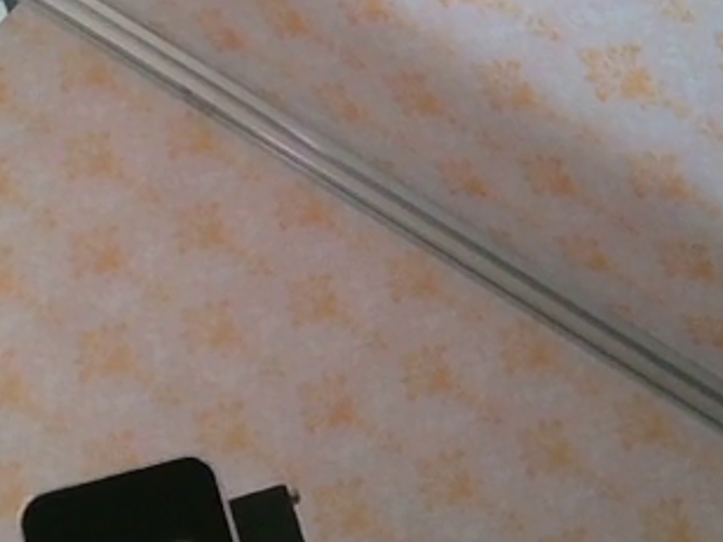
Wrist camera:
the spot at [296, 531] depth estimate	8.1 inches.
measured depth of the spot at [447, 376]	32.1 inches.
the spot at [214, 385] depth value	31.1 inches.
